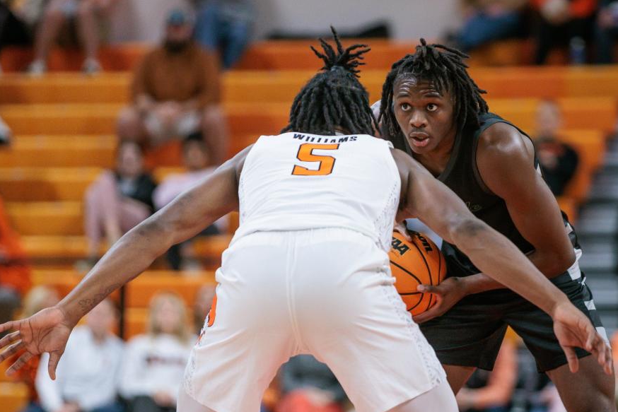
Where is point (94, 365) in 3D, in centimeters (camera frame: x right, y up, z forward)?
(-135, -100, 1233)

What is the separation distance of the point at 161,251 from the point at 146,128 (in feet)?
34.0

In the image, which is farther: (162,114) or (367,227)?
(162,114)

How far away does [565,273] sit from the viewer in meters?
6.84

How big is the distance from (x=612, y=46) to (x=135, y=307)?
519 cm

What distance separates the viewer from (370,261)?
5298mm

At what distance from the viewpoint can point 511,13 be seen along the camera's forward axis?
57.1 feet

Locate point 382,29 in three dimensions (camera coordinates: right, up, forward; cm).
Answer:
(69, 166, 1837)

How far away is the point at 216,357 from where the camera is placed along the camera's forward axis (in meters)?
5.41

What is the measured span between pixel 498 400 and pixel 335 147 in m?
6.51

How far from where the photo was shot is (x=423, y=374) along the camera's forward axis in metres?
5.29

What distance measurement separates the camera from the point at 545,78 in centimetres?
1674

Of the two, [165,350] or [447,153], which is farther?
[165,350]

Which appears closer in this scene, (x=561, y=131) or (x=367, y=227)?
(x=367, y=227)

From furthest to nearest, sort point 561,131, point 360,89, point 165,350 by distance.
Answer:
1. point 561,131
2. point 165,350
3. point 360,89

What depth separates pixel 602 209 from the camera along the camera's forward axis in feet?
50.0

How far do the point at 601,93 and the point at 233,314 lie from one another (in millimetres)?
11695

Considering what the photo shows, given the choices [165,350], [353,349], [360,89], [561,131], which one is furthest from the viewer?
[561,131]

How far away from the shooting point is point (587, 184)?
15.5 meters

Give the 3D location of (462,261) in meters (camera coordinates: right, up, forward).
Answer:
(0.55, -0.20, 7.04)

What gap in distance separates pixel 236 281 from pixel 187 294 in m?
8.68

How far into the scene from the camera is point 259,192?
564 centimetres

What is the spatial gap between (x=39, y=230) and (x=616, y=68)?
509 cm
